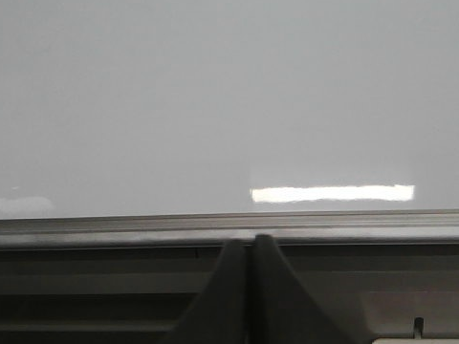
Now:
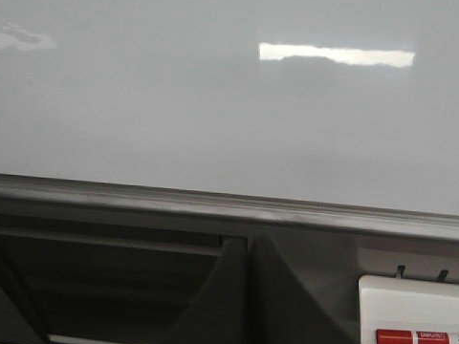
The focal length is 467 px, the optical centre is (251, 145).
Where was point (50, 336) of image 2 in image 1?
out of view
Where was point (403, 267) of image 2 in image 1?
[420, 320]
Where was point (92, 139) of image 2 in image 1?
[44, 167]
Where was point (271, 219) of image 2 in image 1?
[249, 239]
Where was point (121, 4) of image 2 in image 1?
[82, 25]
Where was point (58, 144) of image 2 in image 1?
[6, 178]
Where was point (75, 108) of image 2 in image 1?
[27, 136]
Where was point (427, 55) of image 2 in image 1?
[394, 35]
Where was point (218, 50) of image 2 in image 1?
[180, 56]
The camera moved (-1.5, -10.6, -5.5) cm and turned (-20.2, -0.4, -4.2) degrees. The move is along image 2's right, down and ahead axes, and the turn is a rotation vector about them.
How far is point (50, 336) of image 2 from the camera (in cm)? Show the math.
Same point in image 1: out of view, so can't triangulate
Depth by eye ≈ 68.3 cm
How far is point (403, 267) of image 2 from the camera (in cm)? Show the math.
Same point in image 1: (420, 320)
Lens distortion: small
With the camera's turn undone = (420, 320) rotated by (20.2, 0.4, 4.2) degrees = (406, 159)
Disparity in y = 159 - 267 = -108 px
Pixels from centre = 159 - 145 = 14 px
Depth = (focal length · move down - pixels from centre · move ahead) / disparity = (467 · (-10.6) - 14 · (-5.5)) / (-108) = (-4950.2 - (-77)) / (-108) = -4873.2 / (-108) = 45.1 cm
